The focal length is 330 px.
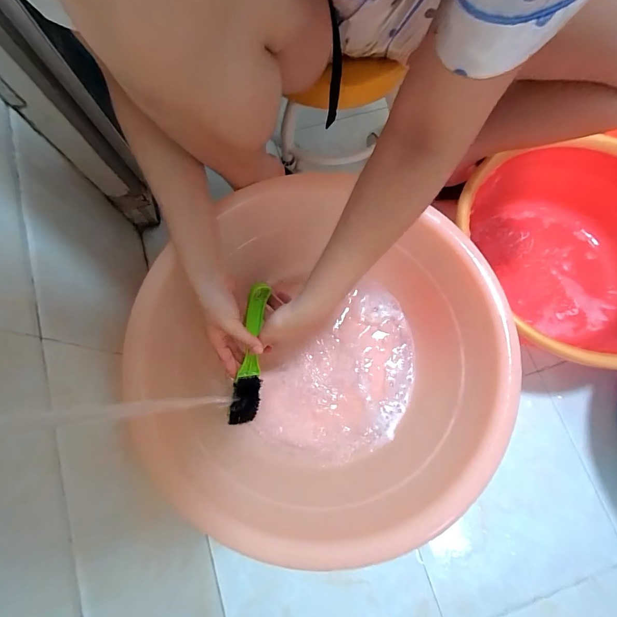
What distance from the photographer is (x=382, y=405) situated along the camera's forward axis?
1.763 ft

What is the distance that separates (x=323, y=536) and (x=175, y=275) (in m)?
0.364

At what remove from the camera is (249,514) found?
38.4cm

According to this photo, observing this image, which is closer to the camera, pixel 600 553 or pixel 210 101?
pixel 210 101

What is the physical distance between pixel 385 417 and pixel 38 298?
1.562ft

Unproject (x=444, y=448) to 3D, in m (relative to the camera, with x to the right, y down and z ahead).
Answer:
(0.174, 0.180, 0.413)

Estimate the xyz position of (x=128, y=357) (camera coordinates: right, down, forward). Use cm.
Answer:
(-20.9, 5.8, 38.3)

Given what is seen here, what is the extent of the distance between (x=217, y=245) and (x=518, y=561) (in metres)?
0.638

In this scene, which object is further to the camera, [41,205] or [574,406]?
[574,406]

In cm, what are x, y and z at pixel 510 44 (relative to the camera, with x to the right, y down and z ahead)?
(11.7, -15.2, 19.4)

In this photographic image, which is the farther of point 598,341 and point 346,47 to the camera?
point 598,341

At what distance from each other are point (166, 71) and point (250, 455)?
45.7cm

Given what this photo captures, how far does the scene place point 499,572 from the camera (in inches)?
18.99

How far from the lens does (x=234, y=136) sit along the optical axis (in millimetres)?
286

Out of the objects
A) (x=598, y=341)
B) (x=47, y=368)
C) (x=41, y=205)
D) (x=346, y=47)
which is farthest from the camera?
(x=598, y=341)

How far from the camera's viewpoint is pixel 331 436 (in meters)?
0.524

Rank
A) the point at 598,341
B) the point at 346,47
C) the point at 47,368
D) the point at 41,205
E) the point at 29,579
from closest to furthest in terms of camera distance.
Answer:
1. the point at 29,579
2. the point at 47,368
3. the point at 41,205
4. the point at 346,47
5. the point at 598,341

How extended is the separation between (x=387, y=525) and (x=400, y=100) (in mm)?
425

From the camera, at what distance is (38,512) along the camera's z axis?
0.772 feet

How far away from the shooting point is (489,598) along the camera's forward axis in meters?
0.471

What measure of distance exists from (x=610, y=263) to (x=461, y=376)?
399 millimetres

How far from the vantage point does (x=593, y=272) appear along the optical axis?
60.4cm

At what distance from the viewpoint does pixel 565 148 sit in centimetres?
53.5
